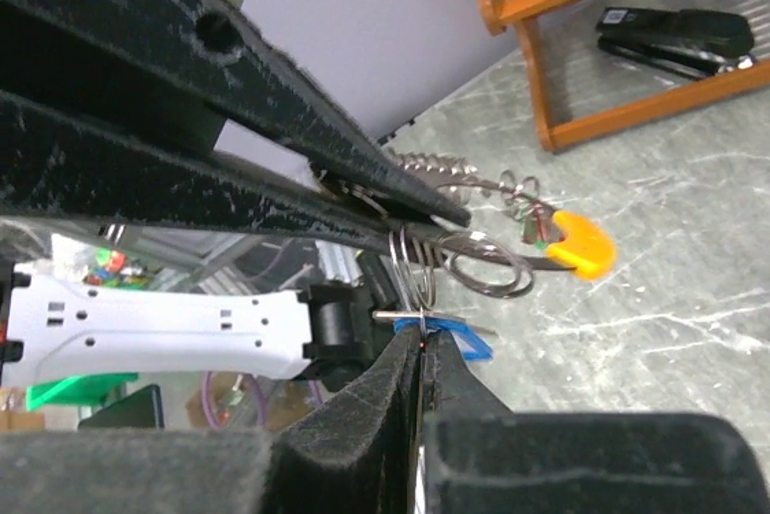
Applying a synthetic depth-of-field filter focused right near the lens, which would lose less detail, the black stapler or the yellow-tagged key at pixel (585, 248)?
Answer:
the yellow-tagged key
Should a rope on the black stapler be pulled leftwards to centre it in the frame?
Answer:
yes
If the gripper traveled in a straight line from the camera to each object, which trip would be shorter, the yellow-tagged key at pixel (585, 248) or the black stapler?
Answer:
the yellow-tagged key
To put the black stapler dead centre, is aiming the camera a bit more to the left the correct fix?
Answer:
no
